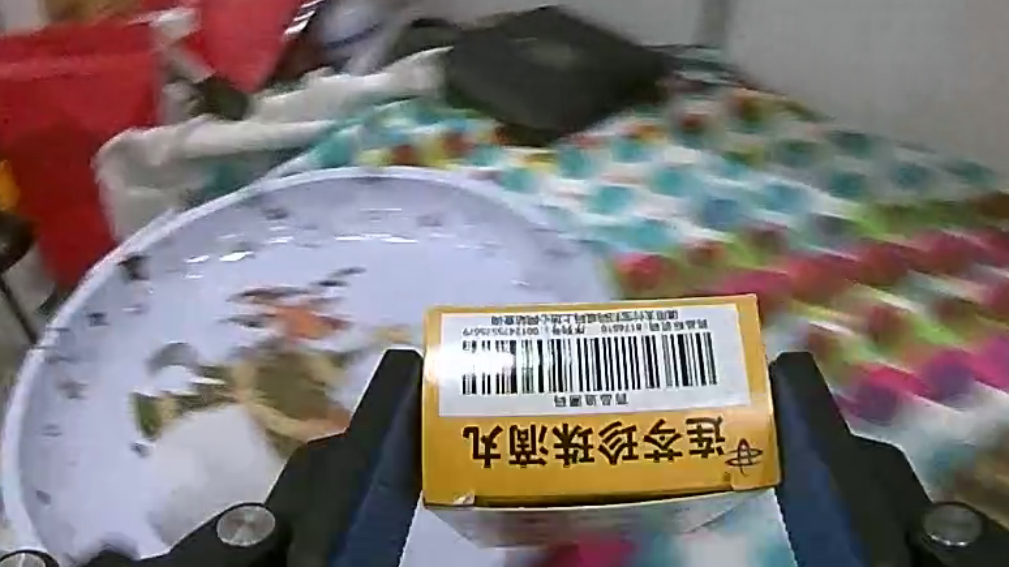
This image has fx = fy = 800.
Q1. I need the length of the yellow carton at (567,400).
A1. Somewhere around 48 mm.

